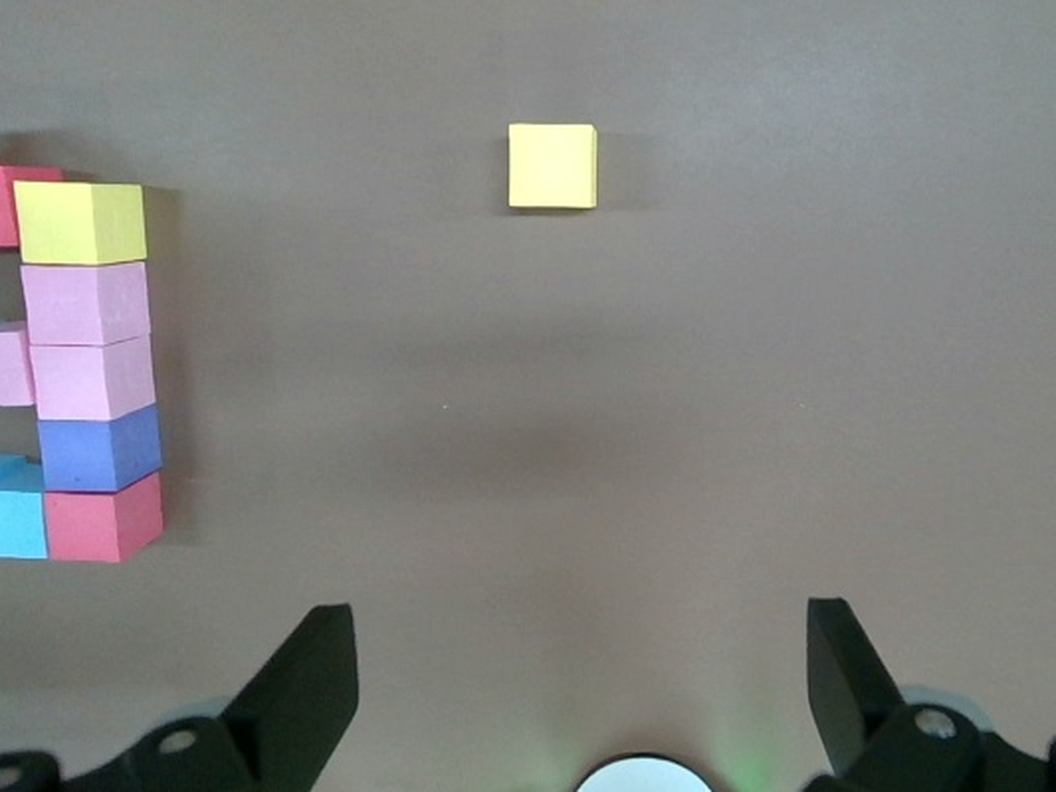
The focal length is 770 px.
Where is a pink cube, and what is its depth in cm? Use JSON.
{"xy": [88, 383], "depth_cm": 60.5}
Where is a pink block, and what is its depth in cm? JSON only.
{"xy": [88, 525], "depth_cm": 62.5}
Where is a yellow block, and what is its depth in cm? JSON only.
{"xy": [76, 222], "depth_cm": 58.2}
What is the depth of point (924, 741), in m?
0.10
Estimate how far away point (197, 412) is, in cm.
67.1
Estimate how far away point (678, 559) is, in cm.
68.2
